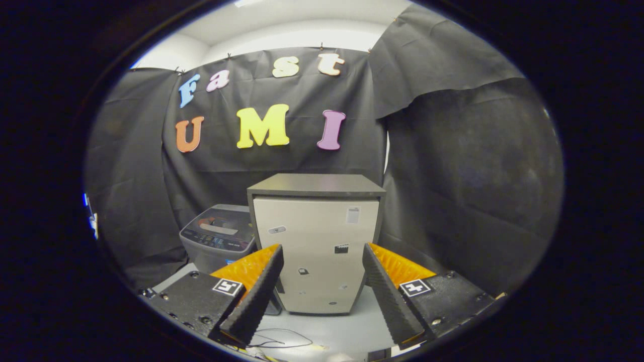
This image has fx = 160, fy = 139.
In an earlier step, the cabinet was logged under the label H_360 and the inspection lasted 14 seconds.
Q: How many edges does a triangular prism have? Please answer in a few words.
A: Nine edges
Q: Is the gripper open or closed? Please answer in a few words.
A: The gripper is open.
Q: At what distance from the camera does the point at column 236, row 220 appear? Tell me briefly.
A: About 655 mm from the camera.
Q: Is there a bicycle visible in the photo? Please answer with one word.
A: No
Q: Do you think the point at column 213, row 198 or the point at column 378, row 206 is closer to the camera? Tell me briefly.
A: It's the point at column 378, row 206.
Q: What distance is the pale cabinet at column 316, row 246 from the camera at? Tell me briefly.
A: 447 mm, roughly.
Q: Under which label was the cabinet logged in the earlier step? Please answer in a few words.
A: H_360
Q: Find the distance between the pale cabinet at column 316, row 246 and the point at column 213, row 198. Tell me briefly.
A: That's roughly 1002 mm.
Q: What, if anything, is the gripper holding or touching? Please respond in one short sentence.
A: The gripper does not appear to be holding anything.
